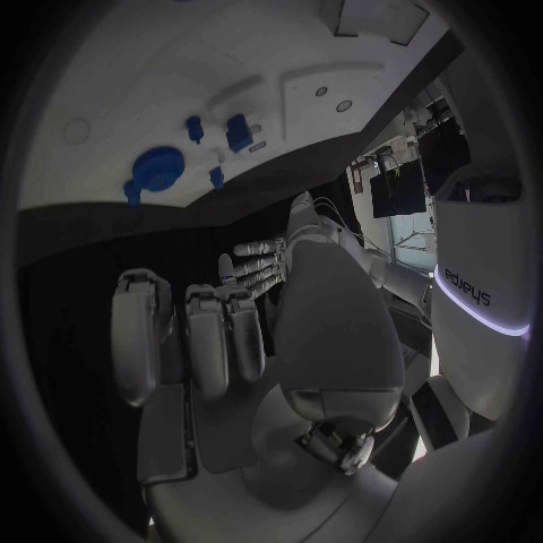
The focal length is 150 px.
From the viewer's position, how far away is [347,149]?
29.9 centimetres

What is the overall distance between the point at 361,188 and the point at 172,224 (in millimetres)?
3073

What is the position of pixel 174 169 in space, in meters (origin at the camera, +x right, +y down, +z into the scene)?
(-0.101, -0.088, 0.134)

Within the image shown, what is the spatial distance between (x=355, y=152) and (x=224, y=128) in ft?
1.222

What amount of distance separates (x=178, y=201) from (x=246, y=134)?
0.200 m

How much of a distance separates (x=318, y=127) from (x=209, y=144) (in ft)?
0.501

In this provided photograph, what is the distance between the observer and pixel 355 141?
261 mm

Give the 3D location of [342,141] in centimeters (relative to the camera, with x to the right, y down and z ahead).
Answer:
(15.4, -21.4, 25.3)

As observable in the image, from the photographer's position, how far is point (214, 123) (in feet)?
0.393

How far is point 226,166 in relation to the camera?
0.217 meters

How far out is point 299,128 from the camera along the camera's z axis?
171 mm

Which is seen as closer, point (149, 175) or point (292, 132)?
point (149, 175)

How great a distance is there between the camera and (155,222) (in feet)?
0.908

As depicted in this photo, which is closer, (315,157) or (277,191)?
(315,157)

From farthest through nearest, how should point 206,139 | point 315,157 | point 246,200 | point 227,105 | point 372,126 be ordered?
point 246,200 > point 315,157 > point 372,126 > point 206,139 > point 227,105

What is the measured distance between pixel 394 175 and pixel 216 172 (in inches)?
54.76

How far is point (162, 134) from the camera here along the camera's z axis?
9.7 cm

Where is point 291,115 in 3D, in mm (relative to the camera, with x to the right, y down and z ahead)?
(26, -142, 139)

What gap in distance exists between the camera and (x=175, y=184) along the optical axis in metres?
0.192

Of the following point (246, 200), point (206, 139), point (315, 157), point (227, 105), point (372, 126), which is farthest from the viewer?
point (246, 200)

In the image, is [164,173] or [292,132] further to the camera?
[292,132]

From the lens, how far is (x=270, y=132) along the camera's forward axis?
0.537 ft

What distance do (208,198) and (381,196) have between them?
144.5 centimetres
